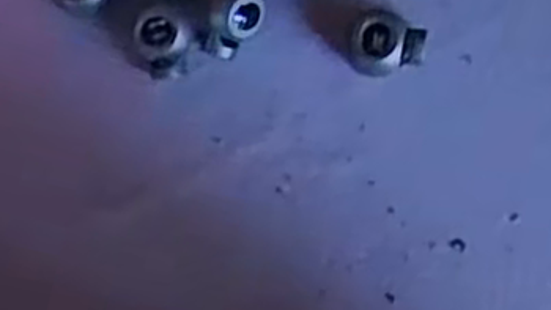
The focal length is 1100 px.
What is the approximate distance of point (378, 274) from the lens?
0.258m

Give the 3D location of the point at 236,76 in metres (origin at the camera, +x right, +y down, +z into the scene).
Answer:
(-0.009, -0.019, 0.270)

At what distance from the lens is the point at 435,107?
0.855 ft

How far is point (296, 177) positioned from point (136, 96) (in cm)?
4.5

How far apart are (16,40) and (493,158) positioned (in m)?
0.121

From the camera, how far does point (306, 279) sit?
0.857 feet

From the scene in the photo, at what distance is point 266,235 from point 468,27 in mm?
69

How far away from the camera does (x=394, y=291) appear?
0.256m

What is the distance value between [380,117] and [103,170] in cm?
7.0

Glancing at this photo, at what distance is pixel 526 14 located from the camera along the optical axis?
0.851ft

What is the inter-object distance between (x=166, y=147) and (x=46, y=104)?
3.2cm

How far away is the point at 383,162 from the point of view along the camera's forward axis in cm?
26.1

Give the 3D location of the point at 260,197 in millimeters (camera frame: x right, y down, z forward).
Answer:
(-4, 10, 267)

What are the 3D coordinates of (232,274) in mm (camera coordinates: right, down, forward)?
(-10, 29, 266)

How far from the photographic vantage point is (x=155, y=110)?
27.3 cm

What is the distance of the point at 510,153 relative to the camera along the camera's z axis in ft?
0.842

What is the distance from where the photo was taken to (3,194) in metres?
0.276
